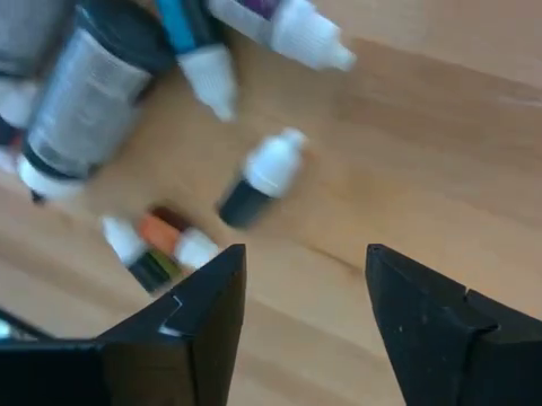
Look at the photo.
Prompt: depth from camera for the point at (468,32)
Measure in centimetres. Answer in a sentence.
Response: The distance from the camera to the point at (468,32) is 10.7 cm.

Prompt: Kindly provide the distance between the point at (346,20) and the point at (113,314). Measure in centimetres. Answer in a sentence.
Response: The segment joining the point at (346,20) and the point at (113,314) has a length of 23.4 cm.

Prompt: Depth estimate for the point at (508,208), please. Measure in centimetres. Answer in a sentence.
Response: The point at (508,208) appears at a camera distance of 12.5 cm.

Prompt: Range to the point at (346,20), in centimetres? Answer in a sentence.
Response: From where the picture was taken, the point at (346,20) is about 11.9 cm away.

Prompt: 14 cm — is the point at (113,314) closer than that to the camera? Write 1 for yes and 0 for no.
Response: 0

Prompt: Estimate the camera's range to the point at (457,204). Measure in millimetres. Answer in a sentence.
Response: From the viewpoint of this photo, the point at (457,204) is 132 mm away.

